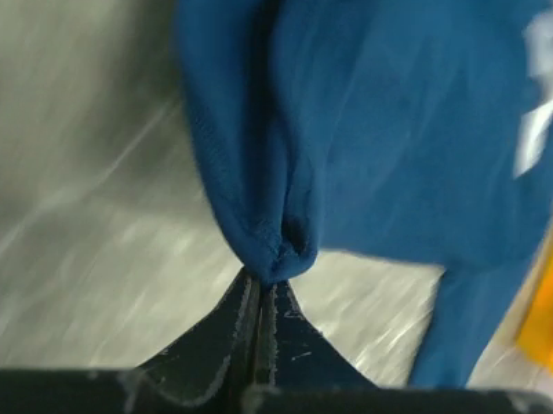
is point (68, 349) closer than 0.11 meters to the camera
No.
Estimate how far from the lens point (43, 330) is.
Approx. 0.225 meters.
Compute the depth of point (225, 278) in camera coordinates.
Approx. 0.291 meters.
Can you tell if point (276, 363) is closer to the camera than point (126, 58)?
Yes.
From where this photo was taken, how far away is point (515, 33)?
Approx. 0.397 meters.
